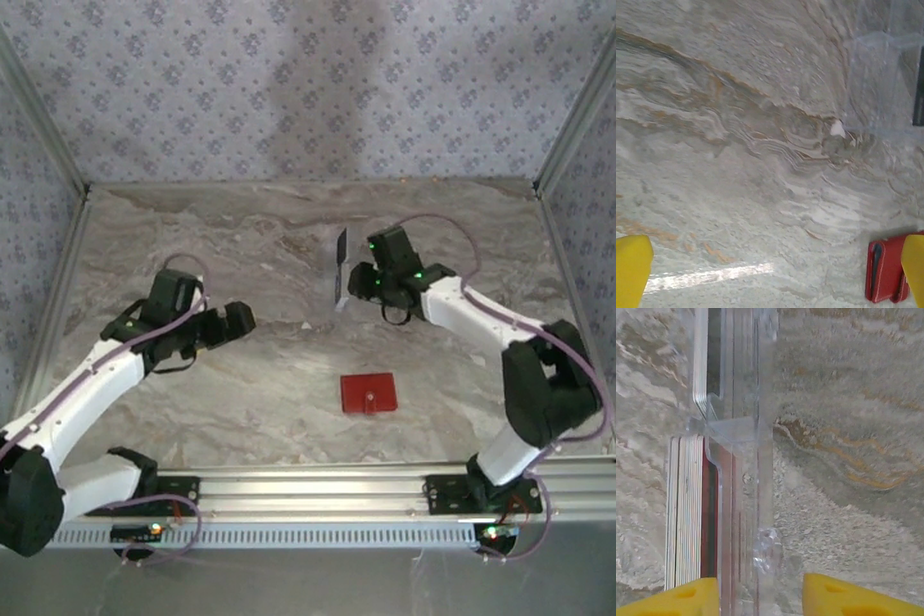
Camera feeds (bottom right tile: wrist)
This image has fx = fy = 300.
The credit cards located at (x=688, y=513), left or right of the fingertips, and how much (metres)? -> Left by 0.027 metres.
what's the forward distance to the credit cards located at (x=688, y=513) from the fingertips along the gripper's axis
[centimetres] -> Approx. 2.8 centimetres.
